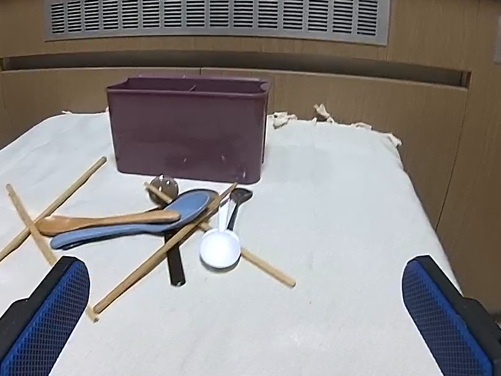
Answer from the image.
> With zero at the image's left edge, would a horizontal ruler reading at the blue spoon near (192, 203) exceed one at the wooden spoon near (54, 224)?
yes
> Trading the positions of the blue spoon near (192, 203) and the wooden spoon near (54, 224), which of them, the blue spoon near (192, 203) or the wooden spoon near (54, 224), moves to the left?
the blue spoon
